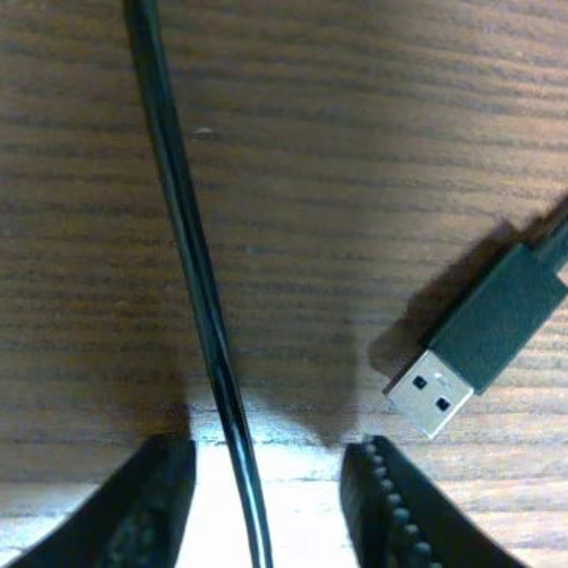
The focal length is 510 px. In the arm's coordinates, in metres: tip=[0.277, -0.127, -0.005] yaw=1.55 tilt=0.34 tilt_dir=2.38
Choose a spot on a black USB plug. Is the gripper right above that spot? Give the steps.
Black USB plug: pixel (497, 316)
Spot straight below the gripper: (257, 449)
Offset right in the picture ≈ 0.044 m
Offset up in the picture ≈ 0.028 m
Picture right, in the arm's axes = (cos(yaw), sin(yaw)) = (cos(1.55), sin(1.55)) = (0.021, 1.000)
Picture up, in the arm's axes = (-sin(yaw), cos(yaw)) = (-1.000, 0.021)
Move = offset right × picture right + offset up × picture up = 0.044 × (0.021, 1.000) + 0.028 × (-1.000, 0.021) = (-0.027, 0.045) m
Goal = tip + move = (0.277, -0.127) + (-0.027, 0.045) = (0.250, -0.082) m
Length of the move = √((-0.027)² + 0.045²) = 0.052 m
Lined up (within 0.02 m)? 0.052 ≥ 0.02, so no
